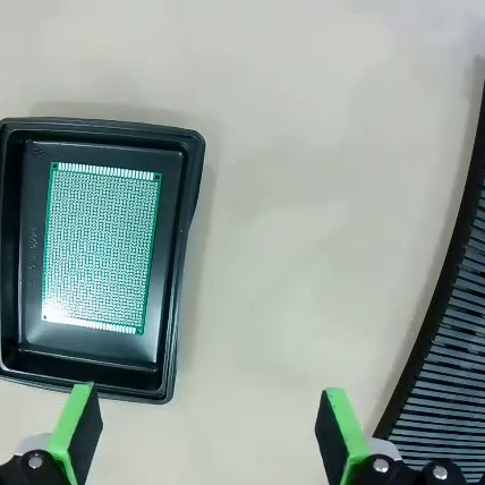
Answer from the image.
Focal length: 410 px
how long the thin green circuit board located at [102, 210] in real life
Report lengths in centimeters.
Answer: approximately 11.9 cm
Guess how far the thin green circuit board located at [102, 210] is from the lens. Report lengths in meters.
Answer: approximately 0.274 m
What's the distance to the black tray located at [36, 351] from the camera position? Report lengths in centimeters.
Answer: approximately 29.9 cm
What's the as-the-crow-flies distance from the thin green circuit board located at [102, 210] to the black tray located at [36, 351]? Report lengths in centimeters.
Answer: approximately 12.4 cm
